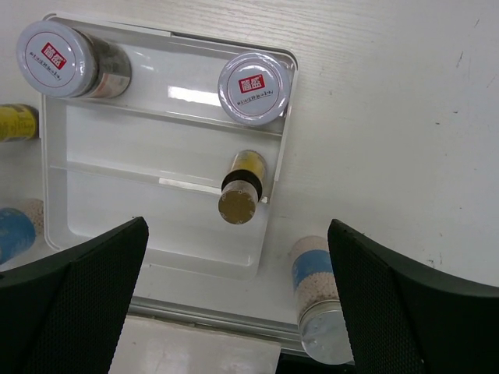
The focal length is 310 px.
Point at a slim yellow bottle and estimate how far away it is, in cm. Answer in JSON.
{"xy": [18, 117], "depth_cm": 34.3}
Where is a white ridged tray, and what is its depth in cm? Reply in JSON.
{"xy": [150, 152], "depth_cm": 37.4}
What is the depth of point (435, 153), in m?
0.354
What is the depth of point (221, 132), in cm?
36.2
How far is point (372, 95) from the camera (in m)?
0.343
